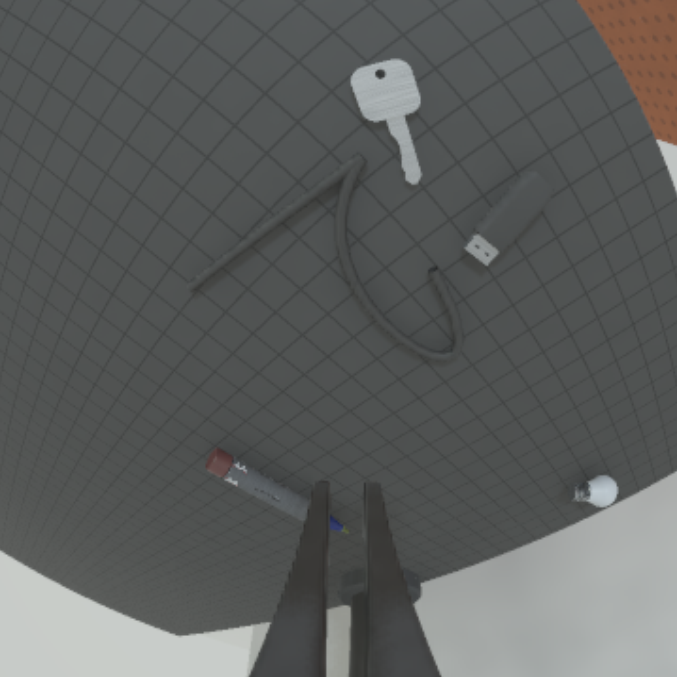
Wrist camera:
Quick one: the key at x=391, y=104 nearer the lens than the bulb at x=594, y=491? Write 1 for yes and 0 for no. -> 1
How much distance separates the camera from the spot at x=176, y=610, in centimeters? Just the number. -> 49.7
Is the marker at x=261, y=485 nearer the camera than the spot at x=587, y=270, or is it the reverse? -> spot at x=587, y=270
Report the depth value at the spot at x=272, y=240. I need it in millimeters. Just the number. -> 175
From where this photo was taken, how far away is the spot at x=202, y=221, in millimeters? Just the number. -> 171
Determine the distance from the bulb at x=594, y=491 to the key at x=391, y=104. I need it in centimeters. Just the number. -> 27.9
